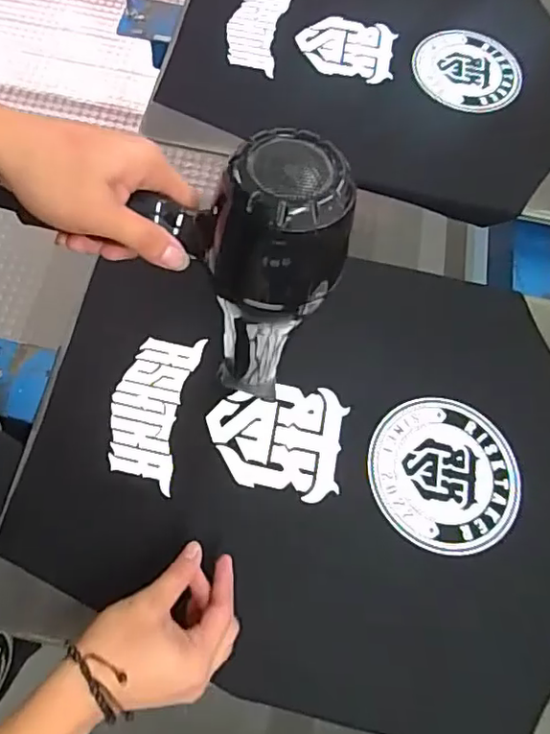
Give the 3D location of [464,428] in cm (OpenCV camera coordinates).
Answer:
(17.2, 5.2, 57.6)

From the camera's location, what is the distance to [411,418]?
573mm

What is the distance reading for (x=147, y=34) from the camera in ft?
2.299

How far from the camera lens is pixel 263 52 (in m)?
0.697

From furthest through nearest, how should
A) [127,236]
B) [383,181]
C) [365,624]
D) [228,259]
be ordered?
[383,181]
[365,624]
[228,259]
[127,236]

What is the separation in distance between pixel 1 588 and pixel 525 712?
42.7 centimetres

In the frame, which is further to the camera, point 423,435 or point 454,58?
point 454,58

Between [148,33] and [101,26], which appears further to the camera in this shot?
[101,26]

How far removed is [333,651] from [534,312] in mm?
377

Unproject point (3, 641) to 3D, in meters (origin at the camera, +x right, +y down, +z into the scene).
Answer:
(-0.244, 0.238, 0.526)

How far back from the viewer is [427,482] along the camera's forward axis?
0.558m

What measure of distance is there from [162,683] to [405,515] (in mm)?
247

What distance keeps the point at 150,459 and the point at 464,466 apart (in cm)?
28.5

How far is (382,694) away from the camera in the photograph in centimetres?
51.7

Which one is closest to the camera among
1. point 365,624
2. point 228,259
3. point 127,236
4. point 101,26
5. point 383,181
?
point 127,236

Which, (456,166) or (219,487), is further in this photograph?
(456,166)

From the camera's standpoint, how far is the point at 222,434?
54.6cm

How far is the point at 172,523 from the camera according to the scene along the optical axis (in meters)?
0.574

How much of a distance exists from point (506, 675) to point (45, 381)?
0.469 meters

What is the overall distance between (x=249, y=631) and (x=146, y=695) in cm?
15.2

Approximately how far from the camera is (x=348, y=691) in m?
0.513

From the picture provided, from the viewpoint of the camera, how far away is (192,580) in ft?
1.505

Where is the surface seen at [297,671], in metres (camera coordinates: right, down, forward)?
(0.013, 0.246, 0.520)
